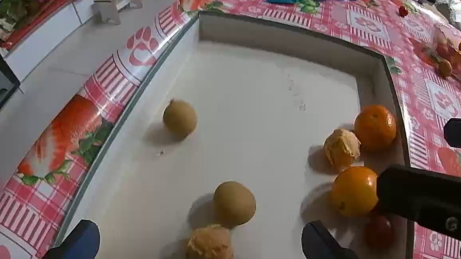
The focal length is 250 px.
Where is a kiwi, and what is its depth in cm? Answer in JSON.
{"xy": [178, 117], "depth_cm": 17.6}
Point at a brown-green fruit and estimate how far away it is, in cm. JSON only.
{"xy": [234, 201], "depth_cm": 13.9}
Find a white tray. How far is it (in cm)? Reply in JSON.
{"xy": [267, 110], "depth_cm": 20.0}
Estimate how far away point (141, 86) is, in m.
0.179
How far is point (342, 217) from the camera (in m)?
0.148
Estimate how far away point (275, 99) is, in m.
0.206
